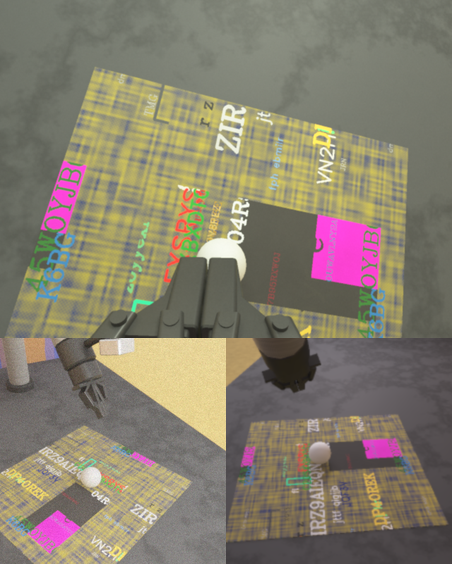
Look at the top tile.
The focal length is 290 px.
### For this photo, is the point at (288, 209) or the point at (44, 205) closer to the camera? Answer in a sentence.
I'd say the point at (44, 205).

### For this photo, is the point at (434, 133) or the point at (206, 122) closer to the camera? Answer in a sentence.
I'd say the point at (206, 122).

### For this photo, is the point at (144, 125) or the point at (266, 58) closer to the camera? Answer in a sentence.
I'd say the point at (144, 125).

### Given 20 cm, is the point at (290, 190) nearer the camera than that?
No

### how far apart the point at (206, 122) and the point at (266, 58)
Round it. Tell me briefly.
Roughly 11 cm.

